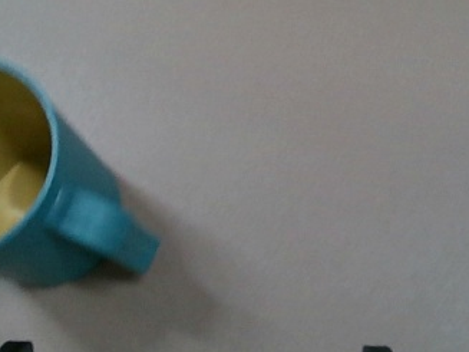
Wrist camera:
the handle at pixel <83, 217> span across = 2 cm.
